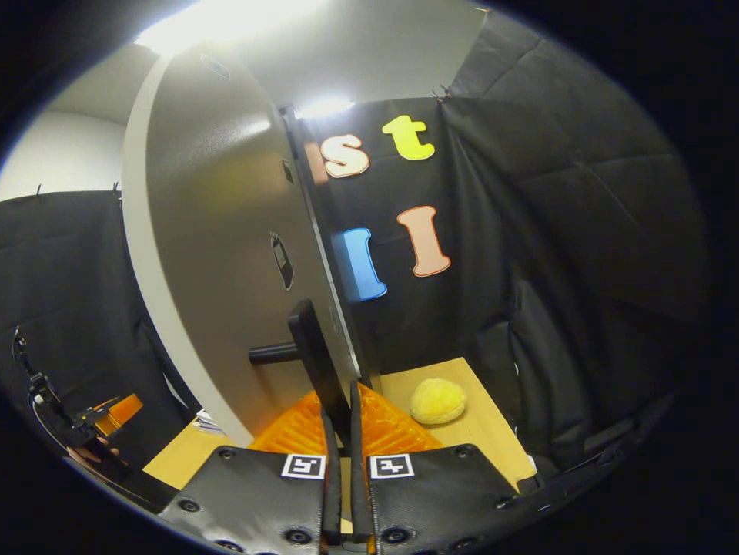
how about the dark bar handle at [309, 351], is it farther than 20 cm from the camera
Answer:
Nope
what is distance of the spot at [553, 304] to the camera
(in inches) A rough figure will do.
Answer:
Estimated at 26 in.
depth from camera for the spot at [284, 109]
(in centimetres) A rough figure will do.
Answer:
Roughly 34 cm.
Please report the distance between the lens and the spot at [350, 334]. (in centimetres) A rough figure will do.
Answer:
Looks like 43 cm.
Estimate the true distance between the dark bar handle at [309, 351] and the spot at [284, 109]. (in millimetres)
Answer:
roughly 478 mm
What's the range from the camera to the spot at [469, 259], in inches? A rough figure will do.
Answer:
Somewhere near 39 in.
